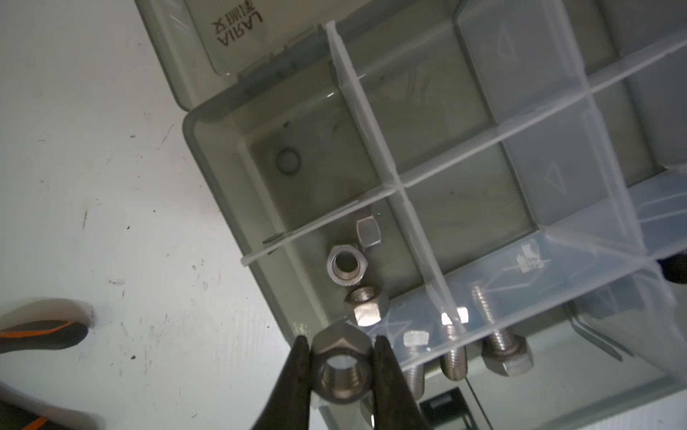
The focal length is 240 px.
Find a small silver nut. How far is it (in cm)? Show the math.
Position in the image: (366, 302)
Edges: (345, 312), (389, 299)
Size in pixels = sqrt((389 - 345)**2 + (312 - 299)**2) = 46 px
Actual size ~ 2.6 cm
Depth = focal length * actual size / size in pixels = 240 * 2.6 / 46 = 13.6 cm
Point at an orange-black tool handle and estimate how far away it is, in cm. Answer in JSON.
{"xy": [68, 330], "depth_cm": 15.9}
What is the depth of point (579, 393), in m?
0.116
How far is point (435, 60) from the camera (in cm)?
13.8
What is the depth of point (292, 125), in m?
0.147
